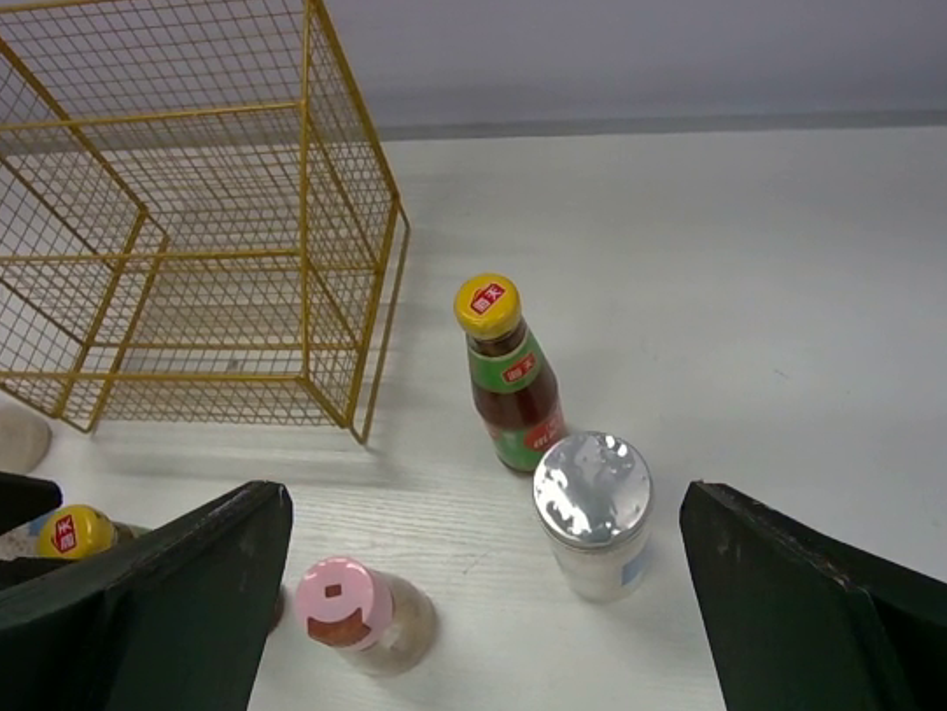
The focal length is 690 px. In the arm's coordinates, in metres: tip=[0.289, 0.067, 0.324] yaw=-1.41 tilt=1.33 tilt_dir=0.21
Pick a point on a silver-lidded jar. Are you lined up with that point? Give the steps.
Silver-lidded jar: pixel (590, 489)
Going straight down, the gripper lands at: (579, 664)
Gap right in the picture ≈ 0.018 m
Gap up in the picture ≈ 0.064 m
Picture right, in the arm's axes = (cos(yaw), sin(yaw)) = (cos(-1.41), sin(-1.41)) = (0.160, -0.987)
Picture up, in the arm's axes = (-sin(yaw), cos(yaw)) = (0.987, 0.160)
Move = gap right * picture right + gap up * picture up = 0.018 * (0.160, -0.987) + 0.064 * (0.987, 0.160) = (0.066, -0.008) m
New position = tip + move = (0.289, 0.067) + (0.066, -0.008) = (0.355, 0.059) m
Distance to move = sqrt(0.066^2 + (-0.008)^2) = 0.066 m
Lined up (within 0.02 m)? 0.066 >= 0.02, so no
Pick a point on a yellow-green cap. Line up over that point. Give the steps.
Yellow-green cap: pixel (485, 305)
Going straight down, the gripper lands at: (579, 664)
Gap right in the picture ≈ -0.026 m
Gap up in the picture ≈ 0.148 m
Picture right, in the arm's axes = (cos(yaw), sin(yaw)) = (cos(-1.41), sin(-1.41)) = (0.160, -0.987)
Picture up, in the arm's axes = (-sin(yaw), cos(yaw)) = (0.987, 0.160)
Move = gap right * picture right + gap up * picture up = -0.026 * (0.160, -0.987) + 0.148 * (0.987, 0.160) = (0.142, 0.049) m
New position = tip + move = (0.289, 0.067) + (0.142, 0.049) = (0.431, 0.116) m
Distance to move = sqrt(0.142^2 + 0.049^2) = 0.150 m
Lined up before moving (within 0.02 m)? 0.150 >= 0.02, so no
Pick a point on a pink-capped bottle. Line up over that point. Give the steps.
Pink-capped bottle: pixel (370, 613)
Going straight down, the gripper lands at: (579, 664)
Gap right in the picture ≈ -0.104 m
Gap up in the picture ≈ 0.017 m
Picture right, in the arm's axes = (cos(yaw), sin(yaw)) = (cos(-1.41), sin(-1.41)) = (0.160, -0.987)
Picture up, in the arm's axes = (-sin(yaw), cos(yaw)) = (0.987, 0.160)
Move = gap right * picture right + gap up * picture up = -0.104 * (0.160, -0.987) + 0.017 * (0.987, 0.160) = (0.000, 0.105) m
New position = tip + move = (0.289, 0.067) + (0.000, 0.105) = (0.289, 0.172) m
Distance to move = sqrt(0.000^2 + 0.105^2) = 0.105 m
Lined up before moving (within 0.02 m)? 0.105 >= 0.02, so no
